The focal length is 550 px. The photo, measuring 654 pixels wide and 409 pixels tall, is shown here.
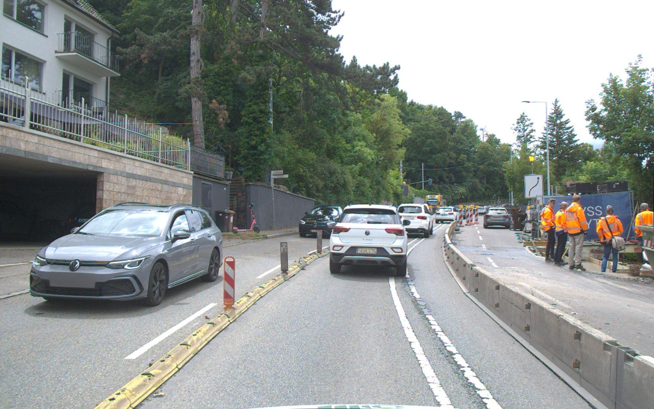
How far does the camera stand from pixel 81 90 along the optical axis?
37.7 meters

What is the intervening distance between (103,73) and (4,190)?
470 inches

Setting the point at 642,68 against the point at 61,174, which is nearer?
the point at 61,174

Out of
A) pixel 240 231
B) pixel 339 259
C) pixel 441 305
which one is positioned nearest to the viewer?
pixel 441 305

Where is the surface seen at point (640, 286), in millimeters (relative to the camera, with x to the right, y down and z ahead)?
(6504, 1722, 11609)

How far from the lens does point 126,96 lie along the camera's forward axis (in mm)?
40144

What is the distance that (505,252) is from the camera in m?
19.4

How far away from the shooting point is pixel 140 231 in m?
10.5

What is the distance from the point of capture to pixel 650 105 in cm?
2678

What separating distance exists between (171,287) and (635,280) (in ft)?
33.8

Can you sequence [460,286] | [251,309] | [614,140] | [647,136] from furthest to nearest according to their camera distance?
[614,140] → [647,136] → [460,286] → [251,309]

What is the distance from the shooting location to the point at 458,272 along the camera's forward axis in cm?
1275

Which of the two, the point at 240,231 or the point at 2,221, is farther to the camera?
the point at 240,231

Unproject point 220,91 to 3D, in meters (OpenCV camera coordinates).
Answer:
(-6.27, -5.87, 30.97)

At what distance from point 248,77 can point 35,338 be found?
790 inches

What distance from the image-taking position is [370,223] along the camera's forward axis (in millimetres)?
11812

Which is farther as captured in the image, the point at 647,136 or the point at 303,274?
the point at 647,136

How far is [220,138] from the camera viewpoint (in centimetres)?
3081

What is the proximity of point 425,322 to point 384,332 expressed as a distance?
795 millimetres

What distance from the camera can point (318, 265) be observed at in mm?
14227

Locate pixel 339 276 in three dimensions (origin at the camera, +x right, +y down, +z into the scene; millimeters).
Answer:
(152, 1583, 12045)

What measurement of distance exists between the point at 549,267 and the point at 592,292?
433cm

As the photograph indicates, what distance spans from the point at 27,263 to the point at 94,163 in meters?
4.84
